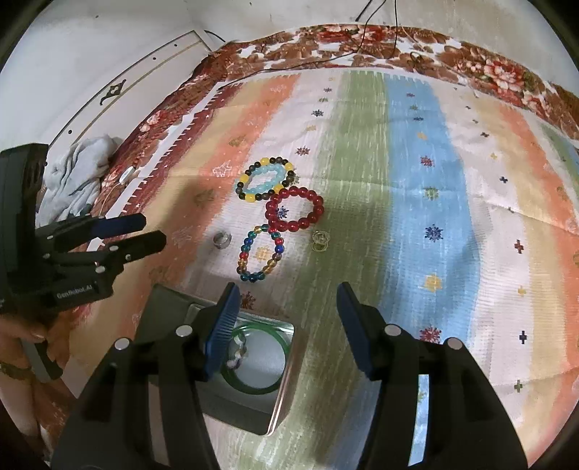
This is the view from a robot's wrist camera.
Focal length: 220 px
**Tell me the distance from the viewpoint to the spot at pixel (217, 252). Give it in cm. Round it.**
The spot at pixel (217, 252) sits about 27 cm away.

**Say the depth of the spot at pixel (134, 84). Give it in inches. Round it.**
Approximately 23 in.

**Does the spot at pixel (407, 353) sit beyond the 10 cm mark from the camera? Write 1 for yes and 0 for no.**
0

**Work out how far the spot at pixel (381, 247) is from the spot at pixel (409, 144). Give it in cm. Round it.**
I'd say 19 cm.

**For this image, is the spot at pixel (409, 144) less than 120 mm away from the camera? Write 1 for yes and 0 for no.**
0

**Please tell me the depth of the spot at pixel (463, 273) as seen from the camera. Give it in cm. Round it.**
Around 18 cm.

